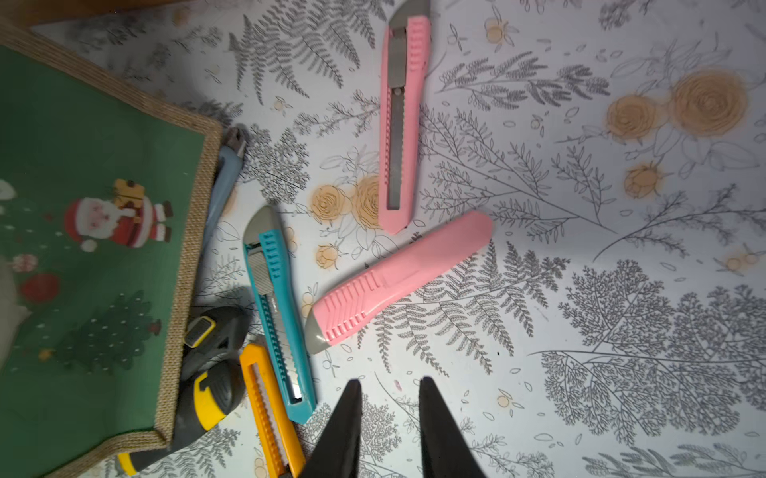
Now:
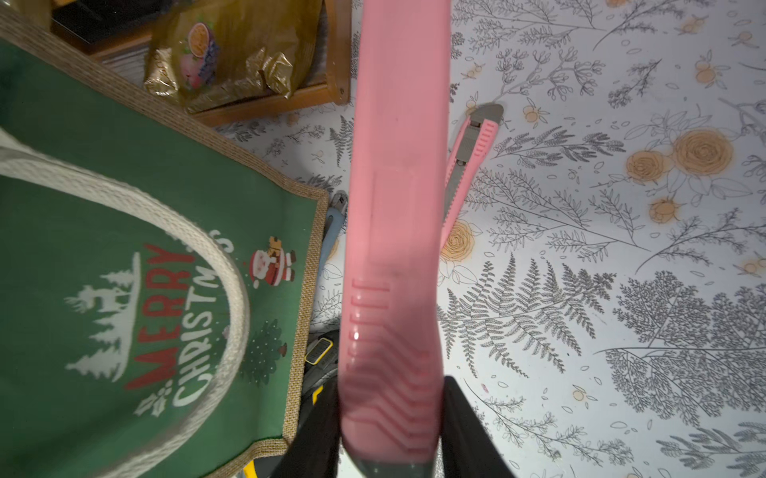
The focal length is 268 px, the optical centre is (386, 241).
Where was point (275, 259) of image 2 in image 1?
[134, 212]
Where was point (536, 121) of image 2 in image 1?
[500, 42]
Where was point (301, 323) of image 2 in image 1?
[179, 296]
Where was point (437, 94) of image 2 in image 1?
out of view
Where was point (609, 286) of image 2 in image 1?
[559, 274]
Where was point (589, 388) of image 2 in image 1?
[516, 393]
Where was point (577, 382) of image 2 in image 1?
[504, 386]
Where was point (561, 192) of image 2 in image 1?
[519, 147]
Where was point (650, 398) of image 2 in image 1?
[584, 410]
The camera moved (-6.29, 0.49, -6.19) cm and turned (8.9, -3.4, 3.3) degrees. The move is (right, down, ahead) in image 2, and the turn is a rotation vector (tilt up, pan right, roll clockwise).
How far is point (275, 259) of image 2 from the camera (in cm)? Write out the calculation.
In image 1: (134, 212)
Lens distortion: small
Corrected for the turn = (134, 212) rotated by (-8.9, 3.4, -3.3) degrees = (163, 268)
Disparity in x = 163 − 275 = -112 px
Pixels from centre = 163 − 386 = -223 px
Depth = (focal length × move right − pixels from centre × move ahead) / disparity = (268 × (-6.29) − (-223) × (-6.19)) / (-112) = (-1685.72 − 1380.37) / (-112) = -3066.09 / (-112) = 27.4 cm
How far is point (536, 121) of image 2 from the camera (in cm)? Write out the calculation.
In image 1: (500, 42)
Lens distortion: small, but non-square pixels can throw off triangulation
Estimated depth ≈ 26.7 cm
